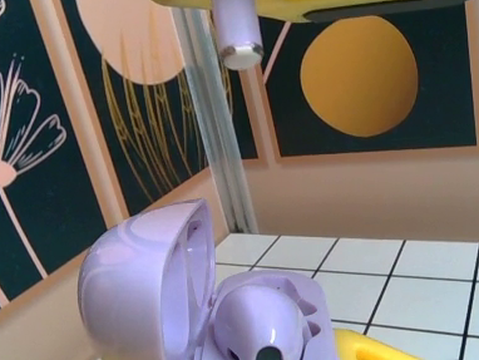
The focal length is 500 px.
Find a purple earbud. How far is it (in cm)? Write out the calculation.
Position in the image: (263, 334)
Edges: (214, 316), (302, 349)
Size in pixels = sqrt((302 - 214)^2 + (349 - 316)^2) = 94 px
Real size ≈ 1.3 cm
Distance from the camera = focal length * real size / size in pixels = 500 * 1.3 / 94 = 6.9 cm
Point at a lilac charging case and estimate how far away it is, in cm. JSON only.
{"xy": [149, 299], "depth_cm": 6.0}
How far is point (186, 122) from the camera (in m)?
0.813
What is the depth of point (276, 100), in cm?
80.2
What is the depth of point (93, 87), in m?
0.646
